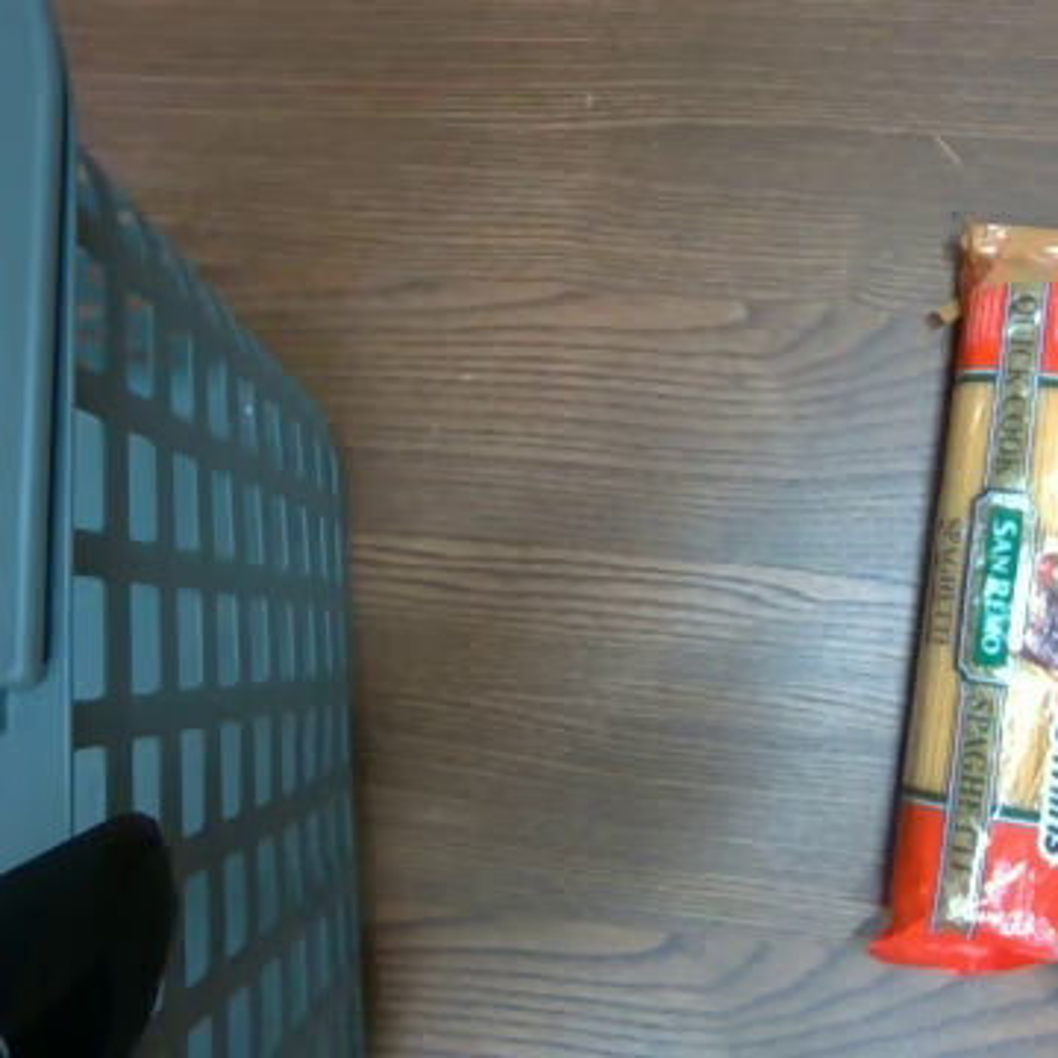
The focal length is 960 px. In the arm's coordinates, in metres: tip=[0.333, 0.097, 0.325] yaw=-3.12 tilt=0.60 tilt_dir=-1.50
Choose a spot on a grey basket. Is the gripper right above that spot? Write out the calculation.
Grey basket: at (33, 636)
Going straight down, the gripper lands at: (685, 713)
Offset right in the picture ~ -0.111 m
Offset up in the picture ~ 0.024 m
Picture right, in the arm's axes = (cos(yaw), sin(yaw)) = (cos(-3.12), sin(-3.12)) = (-1.000, -0.022)
Picture up, in the arm's axes = (-sin(yaw), cos(yaw)) = (0.022, -1.000)
Move = offset right * picture right + offset up * picture up = -0.111 * (-1.000, -0.022) + 0.024 * (0.022, -1.000) = (0.112, -0.022) m
New position = tip + move = (0.333, 0.097) + (0.112, -0.022) = (0.445, 0.075) m
Length of the move = sqrt(0.112**2 + (-0.022)**2) = 0.114 m
Lined up (within 0.02 m)? 0.114 >= 0.02, so no
